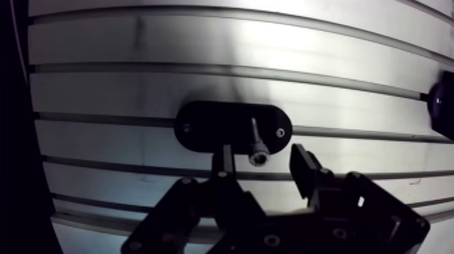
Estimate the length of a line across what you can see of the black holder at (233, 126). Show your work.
Real size ~ 10.3 cm
Opposite edges: (174, 129), (290, 137)
Size in pixels = sqrt((290 - 174)**2 + (137 - 129)**2) = 116 px
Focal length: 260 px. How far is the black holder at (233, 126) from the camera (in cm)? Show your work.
Distance = focal length * real size / size in pixels = 260 * 10.3 / 116 = 23.1 cm
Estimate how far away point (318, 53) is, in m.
0.21
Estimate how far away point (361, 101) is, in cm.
22.7
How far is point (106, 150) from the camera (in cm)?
24.0
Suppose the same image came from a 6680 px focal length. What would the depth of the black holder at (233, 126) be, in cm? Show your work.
Distance = focal length * real size / size in pixels = 6680 * 10.3 / 116 = 593.1 cm
